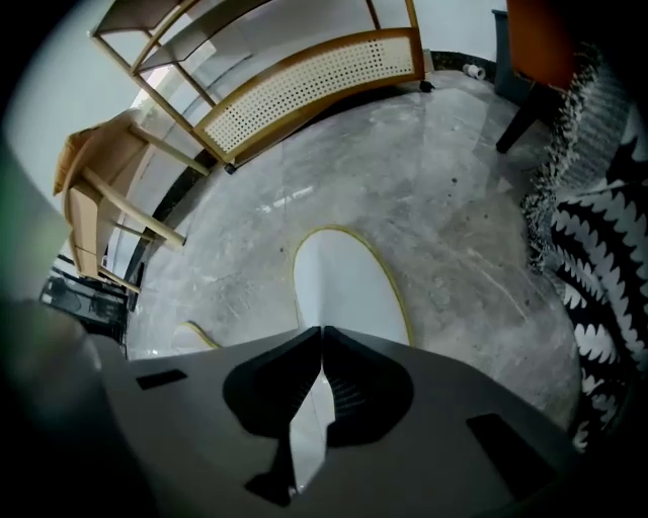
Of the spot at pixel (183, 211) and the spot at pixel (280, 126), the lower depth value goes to the spot at pixel (280, 126).
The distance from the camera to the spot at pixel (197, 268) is twelve inches.
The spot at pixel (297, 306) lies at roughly seven inches from the camera.
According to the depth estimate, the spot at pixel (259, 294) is eight inches from the camera.
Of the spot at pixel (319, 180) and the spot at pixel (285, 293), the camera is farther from the spot at pixel (319, 180).
